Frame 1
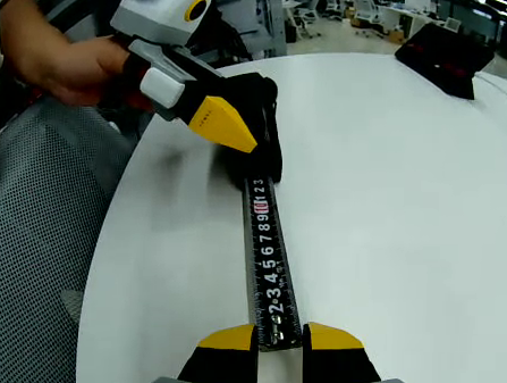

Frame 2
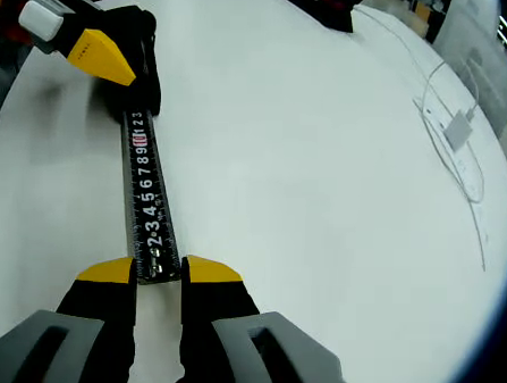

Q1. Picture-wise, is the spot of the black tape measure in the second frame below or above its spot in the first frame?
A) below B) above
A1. B

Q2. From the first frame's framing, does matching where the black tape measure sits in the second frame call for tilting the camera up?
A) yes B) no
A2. B

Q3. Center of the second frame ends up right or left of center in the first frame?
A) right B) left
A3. A

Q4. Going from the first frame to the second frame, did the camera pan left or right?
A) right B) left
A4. A

